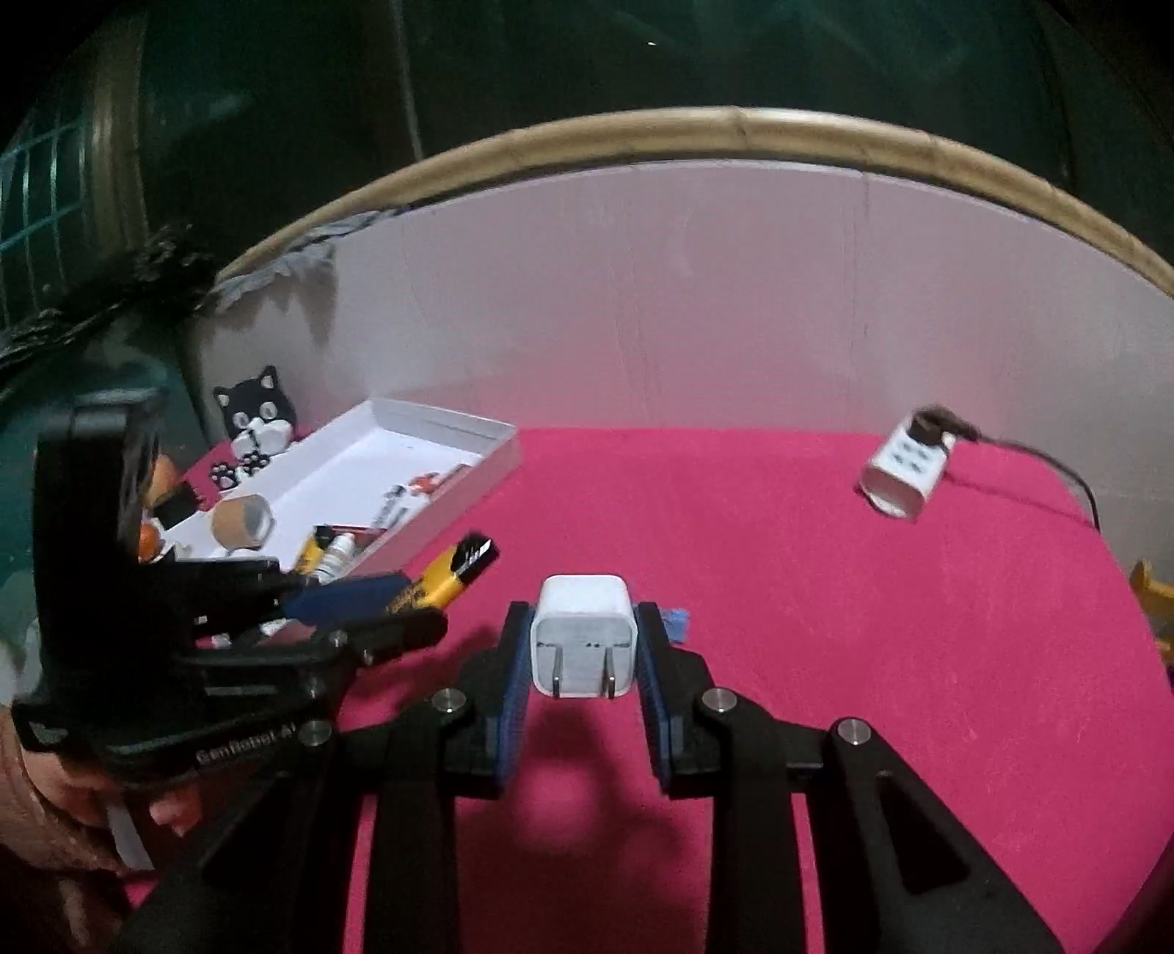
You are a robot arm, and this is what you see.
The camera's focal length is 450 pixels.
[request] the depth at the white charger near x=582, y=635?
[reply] Approximately 10.4 centimeters
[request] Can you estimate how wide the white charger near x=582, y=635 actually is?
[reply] Approximately 2.6 centimeters
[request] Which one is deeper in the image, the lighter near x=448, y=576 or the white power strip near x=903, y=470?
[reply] The white power strip
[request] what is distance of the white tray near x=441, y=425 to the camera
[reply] Approximately 45.5 centimeters
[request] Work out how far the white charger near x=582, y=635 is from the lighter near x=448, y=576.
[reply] Approximately 9.5 centimeters
